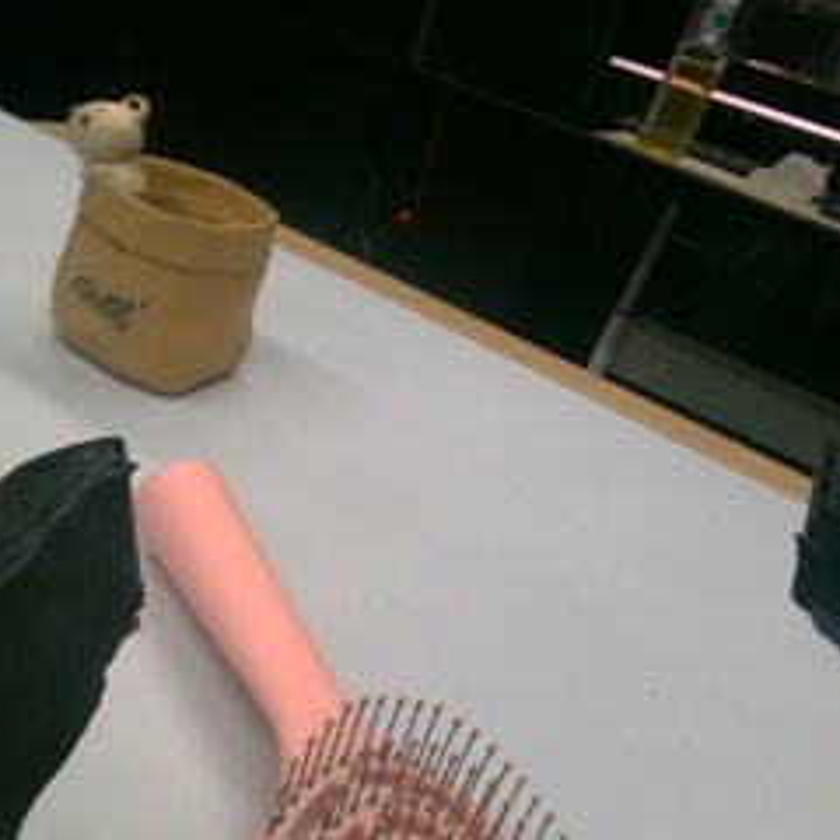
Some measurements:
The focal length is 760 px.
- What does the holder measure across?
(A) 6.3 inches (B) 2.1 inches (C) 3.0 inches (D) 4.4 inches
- C
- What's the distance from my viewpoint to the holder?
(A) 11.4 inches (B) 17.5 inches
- A
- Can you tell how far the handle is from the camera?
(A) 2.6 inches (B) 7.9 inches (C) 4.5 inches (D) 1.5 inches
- B
